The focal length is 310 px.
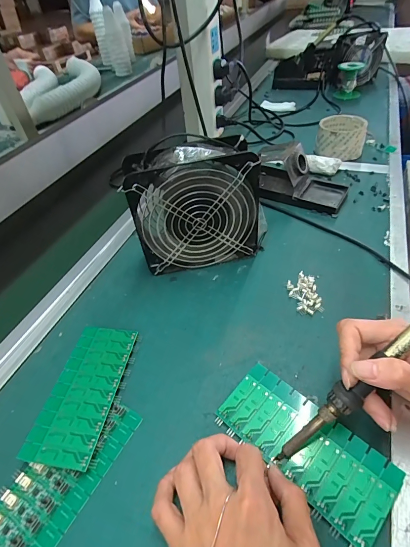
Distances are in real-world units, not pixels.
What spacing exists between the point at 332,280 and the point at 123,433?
29.1 centimetres

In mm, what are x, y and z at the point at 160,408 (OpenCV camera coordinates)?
(-43, 129, 298)

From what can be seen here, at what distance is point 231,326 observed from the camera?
1.182 ft

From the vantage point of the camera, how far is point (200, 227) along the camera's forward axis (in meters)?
0.377

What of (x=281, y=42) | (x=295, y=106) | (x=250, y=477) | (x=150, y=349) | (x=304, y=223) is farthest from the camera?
(x=281, y=42)

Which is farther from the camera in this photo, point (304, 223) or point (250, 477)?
point (304, 223)

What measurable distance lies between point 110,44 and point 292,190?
1178 millimetres

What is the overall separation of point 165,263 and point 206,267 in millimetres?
56

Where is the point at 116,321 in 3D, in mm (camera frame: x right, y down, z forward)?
(-107, 58, 376)

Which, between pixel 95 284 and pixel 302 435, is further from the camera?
pixel 95 284

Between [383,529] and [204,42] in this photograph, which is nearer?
[383,529]

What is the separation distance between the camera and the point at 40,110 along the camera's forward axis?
85.8cm

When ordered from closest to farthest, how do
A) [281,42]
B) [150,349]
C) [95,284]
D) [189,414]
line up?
[189,414] < [150,349] < [95,284] < [281,42]

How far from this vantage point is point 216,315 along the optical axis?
372 millimetres

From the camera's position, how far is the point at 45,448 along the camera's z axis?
268mm

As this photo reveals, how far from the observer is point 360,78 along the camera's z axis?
88.9 centimetres

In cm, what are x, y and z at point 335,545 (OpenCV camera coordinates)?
(9.1, 19.0, 21.8)

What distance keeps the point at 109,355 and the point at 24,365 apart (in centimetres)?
9.9

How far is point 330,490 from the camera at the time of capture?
0.768 feet

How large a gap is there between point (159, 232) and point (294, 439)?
0.256m

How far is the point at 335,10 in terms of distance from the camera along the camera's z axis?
1575 millimetres

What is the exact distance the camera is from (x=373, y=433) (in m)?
0.251

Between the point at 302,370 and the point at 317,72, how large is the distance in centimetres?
96.5
